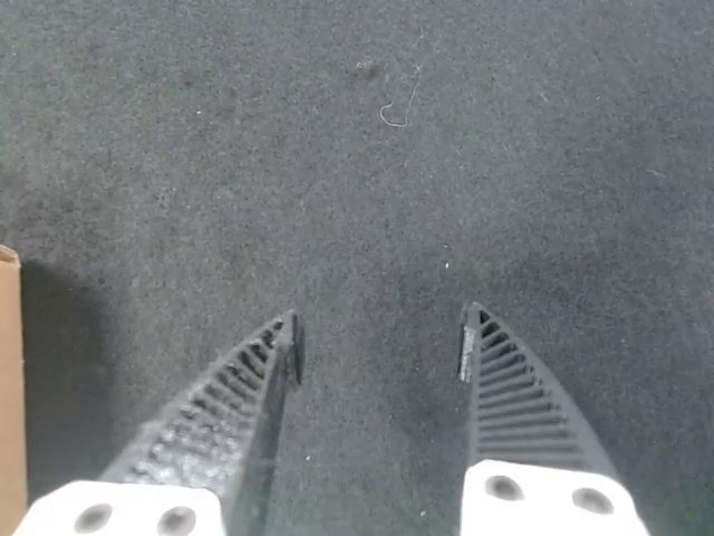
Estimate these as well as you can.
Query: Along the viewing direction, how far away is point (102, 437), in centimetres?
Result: 16.2
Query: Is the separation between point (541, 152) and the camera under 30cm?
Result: Yes
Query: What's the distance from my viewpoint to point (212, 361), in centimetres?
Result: 16.5
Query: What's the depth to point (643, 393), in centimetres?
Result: 15.6
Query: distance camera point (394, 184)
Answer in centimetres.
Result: 17.7
